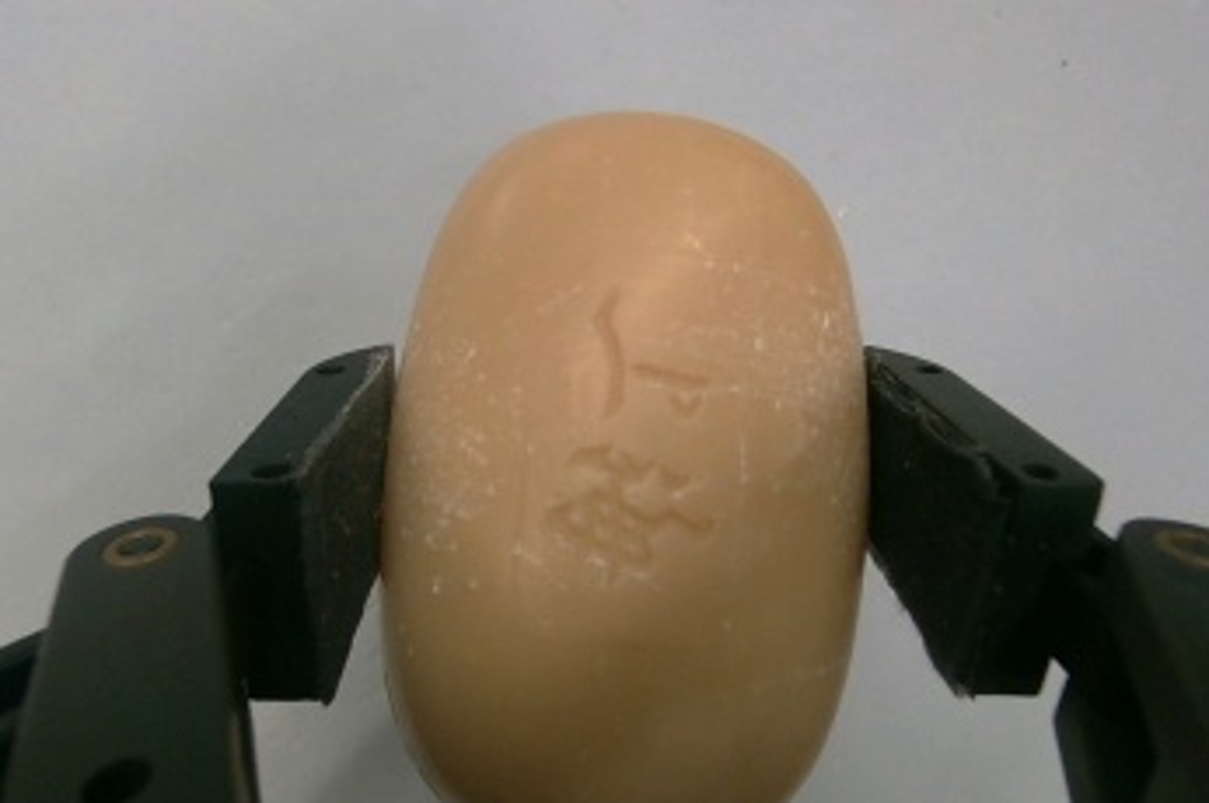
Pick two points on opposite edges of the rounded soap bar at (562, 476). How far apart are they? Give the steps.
Real size ≈ 5.5 cm
Opposite edges: (389, 476), (864, 476)
Size in pixels = 864 - 389 = 475 px
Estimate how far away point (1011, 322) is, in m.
0.16
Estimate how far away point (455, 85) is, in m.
0.17
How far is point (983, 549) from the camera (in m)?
0.07
